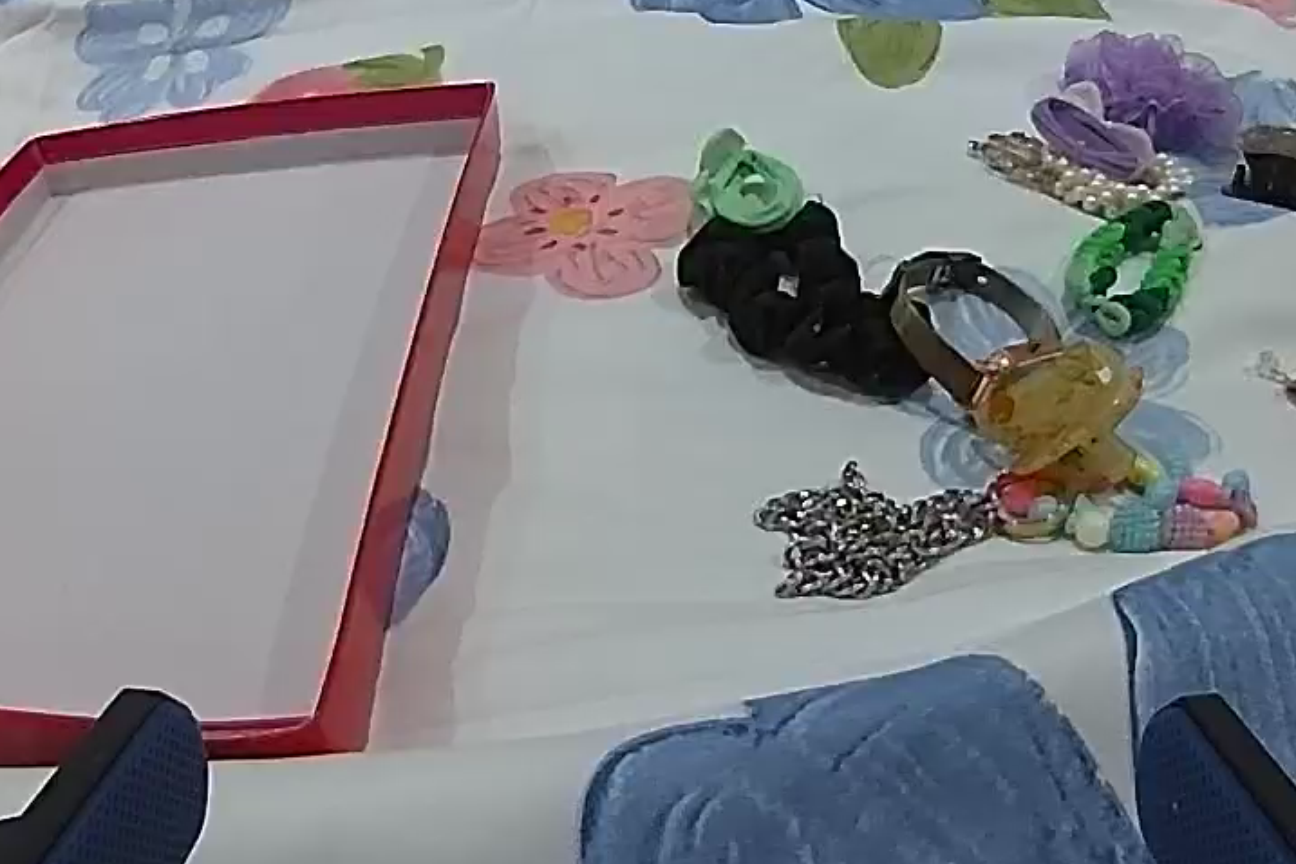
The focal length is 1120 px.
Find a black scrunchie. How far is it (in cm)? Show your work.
Position in the image: (788, 293)
Edges: (742, 348), (859, 277)
Apparent span = sqrt((859 - 742)^2 + (348 - 277)^2) = 137 px
Physical span: about 4.2 cm
Distance = focal length * physical span / apparent span = 1120 * 4.2 / 137 = 34.3 cm
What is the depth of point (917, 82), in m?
0.47
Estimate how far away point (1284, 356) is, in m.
0.33
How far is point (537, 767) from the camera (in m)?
0.19
